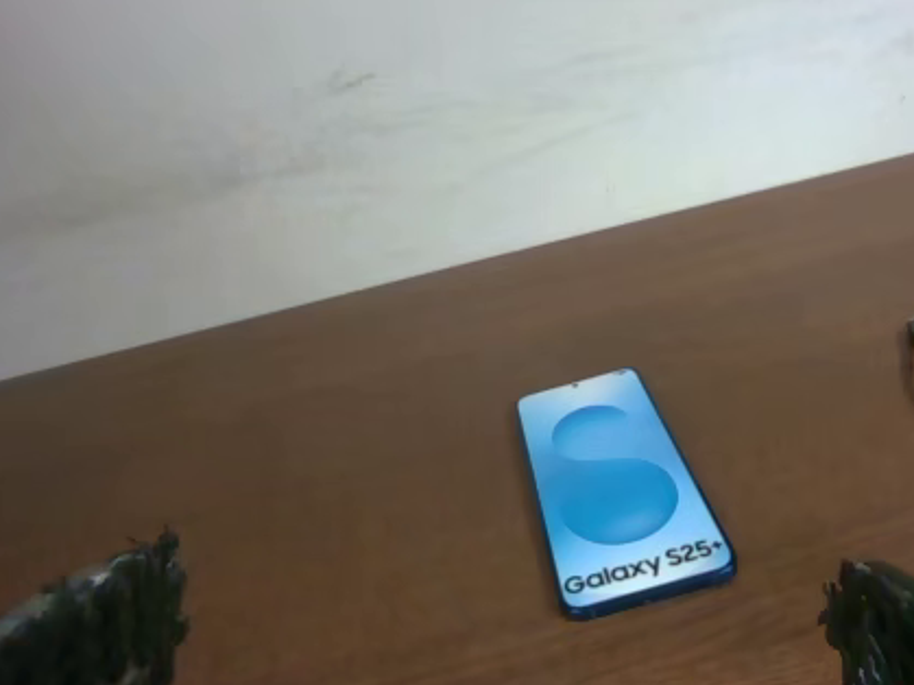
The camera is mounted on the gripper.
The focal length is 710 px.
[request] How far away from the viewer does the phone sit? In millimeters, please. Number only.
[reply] 316
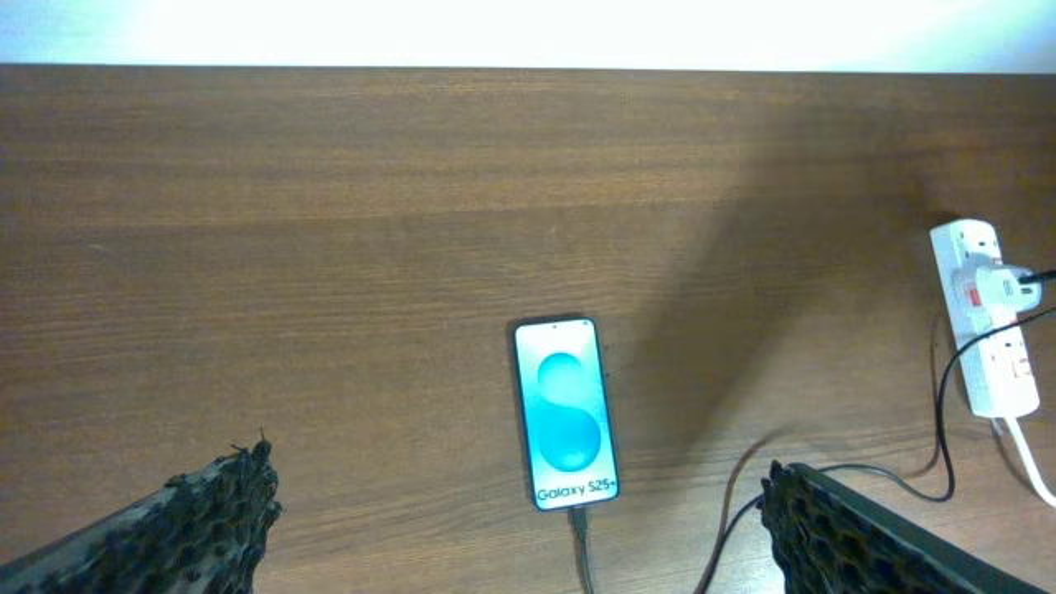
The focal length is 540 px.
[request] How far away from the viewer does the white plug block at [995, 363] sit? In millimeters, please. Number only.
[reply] 543
